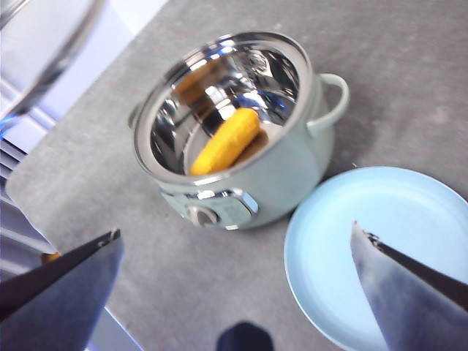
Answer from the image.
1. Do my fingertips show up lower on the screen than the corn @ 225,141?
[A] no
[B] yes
B
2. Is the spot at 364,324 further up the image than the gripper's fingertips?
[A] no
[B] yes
A
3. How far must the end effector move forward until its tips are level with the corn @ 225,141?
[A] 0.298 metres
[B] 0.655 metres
A
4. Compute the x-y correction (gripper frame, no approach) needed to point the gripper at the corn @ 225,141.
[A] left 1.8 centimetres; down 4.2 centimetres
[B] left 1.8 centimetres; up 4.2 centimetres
A
